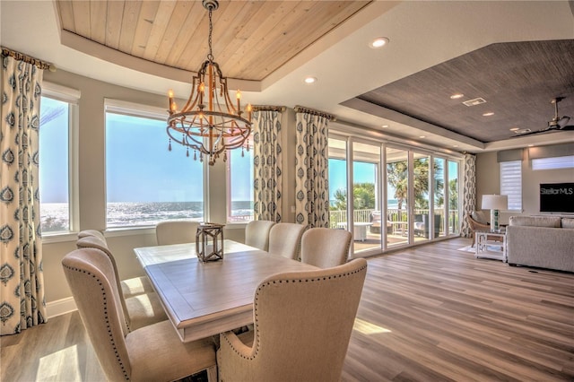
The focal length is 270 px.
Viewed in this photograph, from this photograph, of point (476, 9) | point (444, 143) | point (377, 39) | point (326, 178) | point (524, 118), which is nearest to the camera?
point (476, 9)

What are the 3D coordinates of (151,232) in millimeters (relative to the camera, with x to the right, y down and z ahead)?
(-1751, 537, 3459)

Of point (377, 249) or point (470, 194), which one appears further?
point (470, 194)

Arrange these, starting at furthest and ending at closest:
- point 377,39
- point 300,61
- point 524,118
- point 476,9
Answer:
point 524,118 → point 300,61 → point 377,39 → point 476,9

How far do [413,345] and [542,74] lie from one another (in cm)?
373

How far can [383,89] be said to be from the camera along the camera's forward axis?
13.0 feet

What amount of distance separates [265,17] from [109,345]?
250 cm

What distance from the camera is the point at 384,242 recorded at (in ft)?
19.2

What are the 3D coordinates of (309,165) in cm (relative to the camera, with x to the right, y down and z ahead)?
(37, -41, 429)

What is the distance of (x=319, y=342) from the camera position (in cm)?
102

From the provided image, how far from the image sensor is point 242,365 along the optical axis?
1.10m

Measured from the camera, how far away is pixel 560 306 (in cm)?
299

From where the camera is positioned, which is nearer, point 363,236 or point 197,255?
point 197,255

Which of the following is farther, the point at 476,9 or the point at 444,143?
the point at 444,143

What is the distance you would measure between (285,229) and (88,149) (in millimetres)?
2464

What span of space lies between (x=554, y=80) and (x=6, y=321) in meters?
6.73

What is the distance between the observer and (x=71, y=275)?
3.41ft

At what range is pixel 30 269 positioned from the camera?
2.57 m

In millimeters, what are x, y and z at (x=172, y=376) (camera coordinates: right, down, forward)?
(-540, 875, 1269)

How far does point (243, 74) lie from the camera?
3432mm

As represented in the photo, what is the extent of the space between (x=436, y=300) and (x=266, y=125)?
10.5 ft

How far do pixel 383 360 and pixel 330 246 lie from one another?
95 cm

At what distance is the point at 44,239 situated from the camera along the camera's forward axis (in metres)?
2.81
